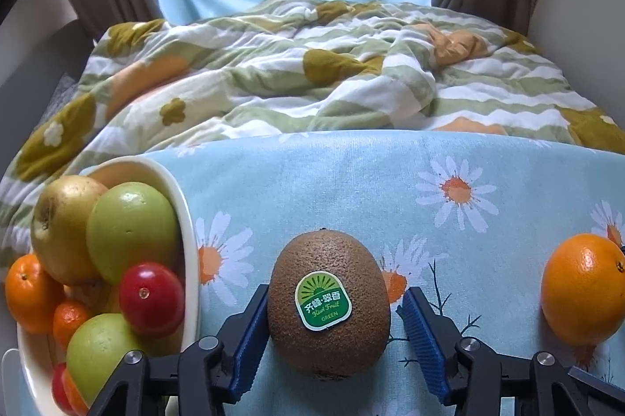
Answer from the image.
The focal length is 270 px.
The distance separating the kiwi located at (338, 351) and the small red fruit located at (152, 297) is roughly 6.9 centimetres.
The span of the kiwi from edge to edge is 4.6 centimetres.
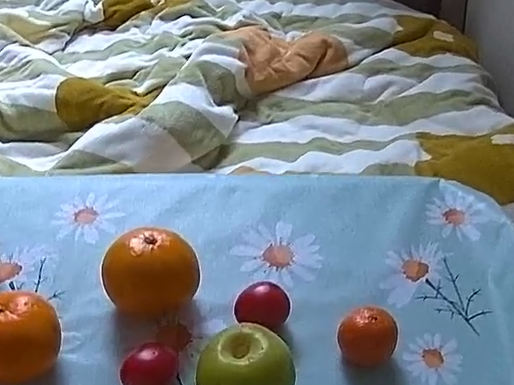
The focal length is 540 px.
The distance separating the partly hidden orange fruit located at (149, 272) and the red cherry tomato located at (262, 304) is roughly 6.9 centimetres.
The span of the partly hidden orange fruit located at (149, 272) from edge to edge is 5.7 centimetres.
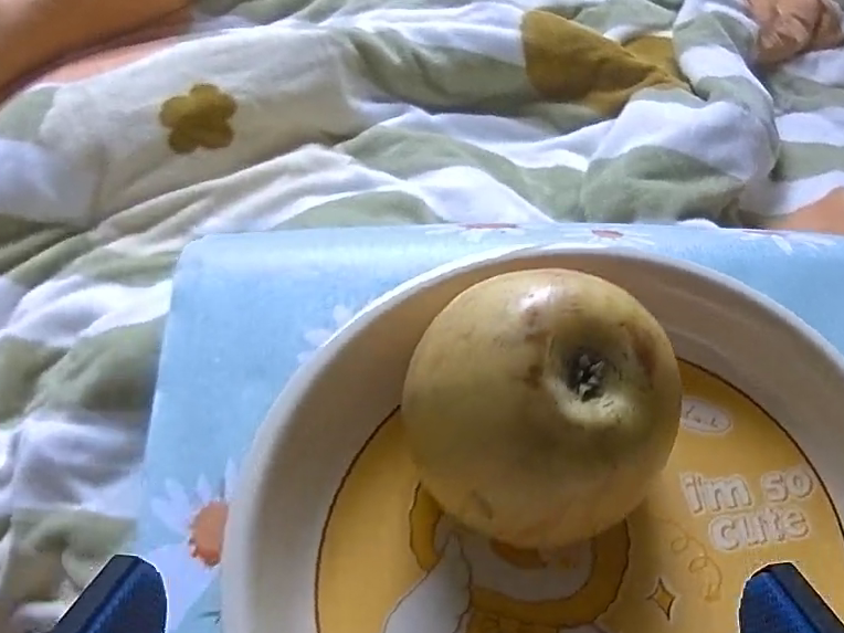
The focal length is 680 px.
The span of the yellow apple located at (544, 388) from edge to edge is 6.5 centimetres.
